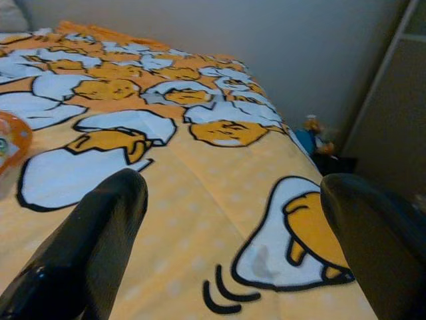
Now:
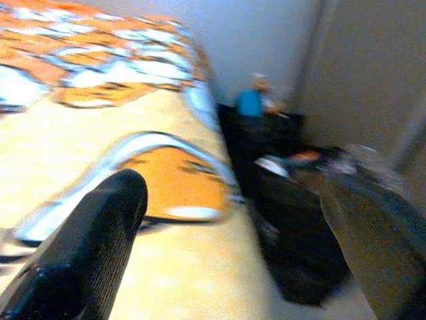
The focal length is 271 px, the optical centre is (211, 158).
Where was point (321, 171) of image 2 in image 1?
hidden
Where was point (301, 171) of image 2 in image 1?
hidden
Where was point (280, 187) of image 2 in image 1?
hidden
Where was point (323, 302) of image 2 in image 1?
out of view
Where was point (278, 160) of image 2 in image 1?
hidden
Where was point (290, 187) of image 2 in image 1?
hidden
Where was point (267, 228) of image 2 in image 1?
hidden
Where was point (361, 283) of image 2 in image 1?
on the gripper
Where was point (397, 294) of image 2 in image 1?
on the gripper
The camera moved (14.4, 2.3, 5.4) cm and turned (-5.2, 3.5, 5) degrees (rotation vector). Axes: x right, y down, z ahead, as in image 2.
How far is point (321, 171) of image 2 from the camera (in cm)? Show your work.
In image 1: hidden, so can't triangulate
Estimated depth ≈ 84.2 cm
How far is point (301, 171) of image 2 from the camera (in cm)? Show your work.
In image 1: hidden, so can't triangulate
Estimated depth ≈ 84.6 cm
